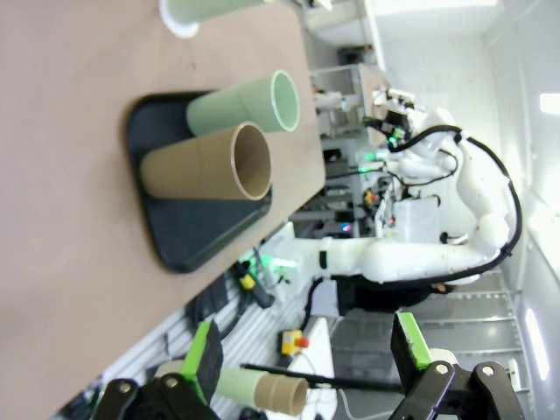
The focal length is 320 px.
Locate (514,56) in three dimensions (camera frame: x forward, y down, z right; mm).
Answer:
(3181, -2210, 3274)

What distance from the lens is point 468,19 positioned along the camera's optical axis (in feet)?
10.766

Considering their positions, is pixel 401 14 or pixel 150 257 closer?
pixel 150 257

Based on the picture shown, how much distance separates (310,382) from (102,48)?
0.719 meters

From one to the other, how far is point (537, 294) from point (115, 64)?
439.2 cm

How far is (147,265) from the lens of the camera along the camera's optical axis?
400 mm

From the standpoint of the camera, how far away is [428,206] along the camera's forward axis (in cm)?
234.0

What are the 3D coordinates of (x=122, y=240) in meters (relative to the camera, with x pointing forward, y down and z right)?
(0.366, 0.032, -0.197)

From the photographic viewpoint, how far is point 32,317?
0.813ft

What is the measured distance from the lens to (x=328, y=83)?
3700 mm

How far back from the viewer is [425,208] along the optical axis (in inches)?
92.18

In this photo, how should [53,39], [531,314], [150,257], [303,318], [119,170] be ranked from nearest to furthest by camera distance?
[53,39], [119,170], [150,257], [303,318], [531,314]

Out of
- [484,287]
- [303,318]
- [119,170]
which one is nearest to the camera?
[119,170]

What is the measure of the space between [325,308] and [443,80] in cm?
413.1

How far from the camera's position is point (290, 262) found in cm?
95.3

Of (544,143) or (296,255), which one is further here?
(544,143)

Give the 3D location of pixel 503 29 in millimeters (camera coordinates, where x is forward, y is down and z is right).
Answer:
(3219, -2689, 3249)

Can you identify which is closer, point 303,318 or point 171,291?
point 171,291

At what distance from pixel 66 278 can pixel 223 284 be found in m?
0.489

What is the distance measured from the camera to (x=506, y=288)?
12.616 feet

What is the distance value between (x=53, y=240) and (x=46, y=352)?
0.124 m

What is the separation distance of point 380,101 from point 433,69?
2953mm

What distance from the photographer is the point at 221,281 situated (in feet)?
2.478
